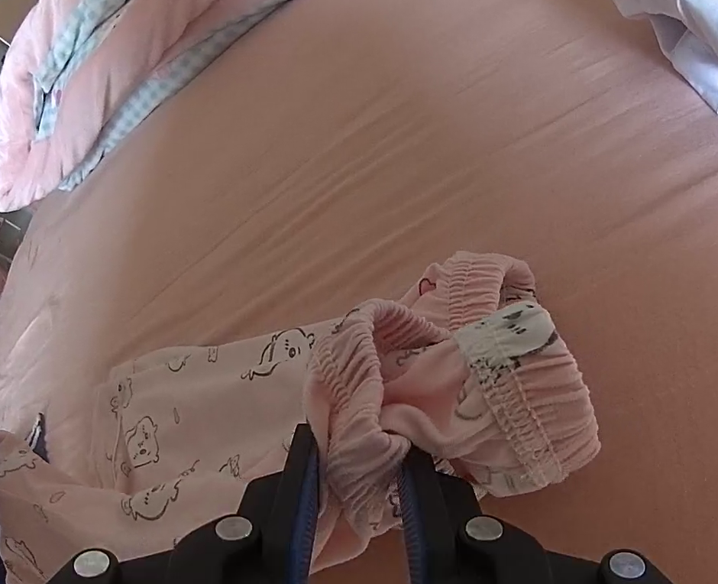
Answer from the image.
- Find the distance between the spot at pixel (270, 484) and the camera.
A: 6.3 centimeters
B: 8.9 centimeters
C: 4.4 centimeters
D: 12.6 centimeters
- B: 8.9 centimeters
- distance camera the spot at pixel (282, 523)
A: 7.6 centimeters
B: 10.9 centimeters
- A: 7.6 centimeters
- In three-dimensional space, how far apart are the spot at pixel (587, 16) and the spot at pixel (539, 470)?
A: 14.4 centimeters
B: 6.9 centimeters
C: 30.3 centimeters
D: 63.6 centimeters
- C: 30.3 centimeters
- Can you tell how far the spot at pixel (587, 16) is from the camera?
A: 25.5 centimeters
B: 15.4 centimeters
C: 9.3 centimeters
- A: 25.5 centimeters
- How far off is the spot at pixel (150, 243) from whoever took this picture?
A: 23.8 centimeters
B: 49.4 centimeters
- B: 49.4 centimeters
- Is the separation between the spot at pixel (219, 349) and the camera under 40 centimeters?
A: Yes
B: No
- A: Yes
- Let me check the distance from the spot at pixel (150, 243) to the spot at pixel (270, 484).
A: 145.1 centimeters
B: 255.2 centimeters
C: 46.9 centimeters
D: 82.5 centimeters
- C: 46.9 centimeters
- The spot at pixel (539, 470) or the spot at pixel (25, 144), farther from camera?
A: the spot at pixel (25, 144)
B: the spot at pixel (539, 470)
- A: the spot at pixel (25, 144)
